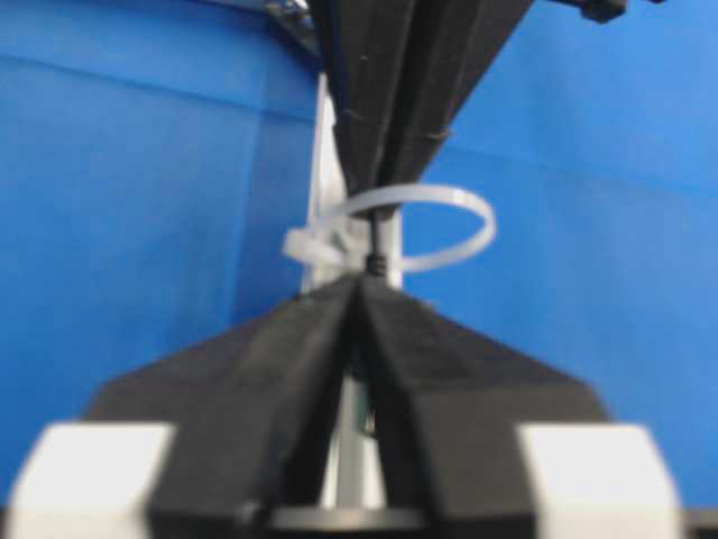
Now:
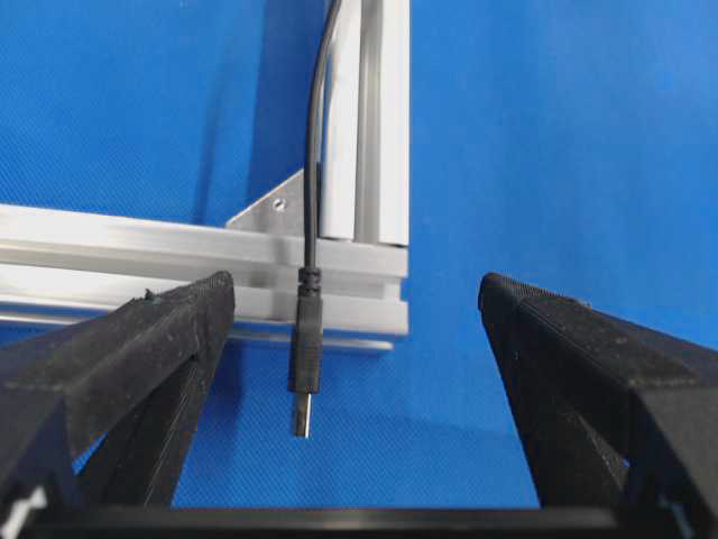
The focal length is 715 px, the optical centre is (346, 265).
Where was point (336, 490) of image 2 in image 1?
out of view
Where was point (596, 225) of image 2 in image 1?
out of view
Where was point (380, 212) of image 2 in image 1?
out of view
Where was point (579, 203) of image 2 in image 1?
out of view
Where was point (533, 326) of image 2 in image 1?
on the gripper
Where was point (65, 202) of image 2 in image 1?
out of view
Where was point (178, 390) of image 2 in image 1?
on the gripper
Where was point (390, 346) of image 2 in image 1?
out of view
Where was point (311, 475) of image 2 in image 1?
out of view
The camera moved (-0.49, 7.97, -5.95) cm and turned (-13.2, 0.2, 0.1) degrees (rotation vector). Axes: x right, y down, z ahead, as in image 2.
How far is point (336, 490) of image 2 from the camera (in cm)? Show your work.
In image 1: out of view, so can't triangulate
Depth ≈ 23.4 cm
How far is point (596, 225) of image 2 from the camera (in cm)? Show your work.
In image 1: out of view, so can't triangulate
Depth ≈ 29.9 cm
